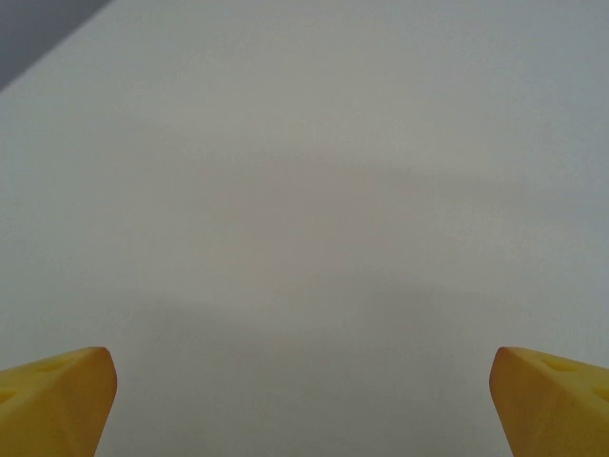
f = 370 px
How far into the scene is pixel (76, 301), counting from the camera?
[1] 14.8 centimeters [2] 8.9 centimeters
[1]
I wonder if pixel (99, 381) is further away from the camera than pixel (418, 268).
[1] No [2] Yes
[1]
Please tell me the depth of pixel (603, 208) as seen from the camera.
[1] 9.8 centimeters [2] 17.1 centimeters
[2]
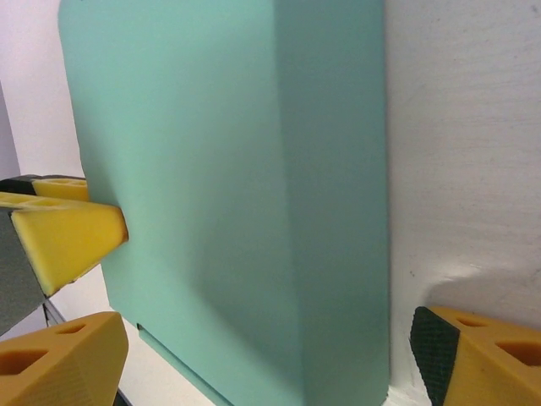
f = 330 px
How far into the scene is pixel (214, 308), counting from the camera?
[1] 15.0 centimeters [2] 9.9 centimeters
[2]
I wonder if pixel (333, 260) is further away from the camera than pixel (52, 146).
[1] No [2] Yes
[1]
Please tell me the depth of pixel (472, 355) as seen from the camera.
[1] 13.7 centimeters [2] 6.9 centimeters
[2]
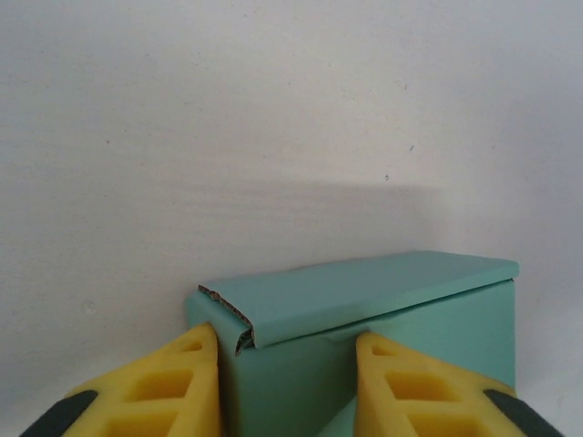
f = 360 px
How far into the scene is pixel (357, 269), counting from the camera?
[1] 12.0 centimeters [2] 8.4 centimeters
[1]
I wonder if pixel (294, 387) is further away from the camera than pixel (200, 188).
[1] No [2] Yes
[1]
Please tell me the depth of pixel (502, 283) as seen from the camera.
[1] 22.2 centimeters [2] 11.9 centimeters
[2]
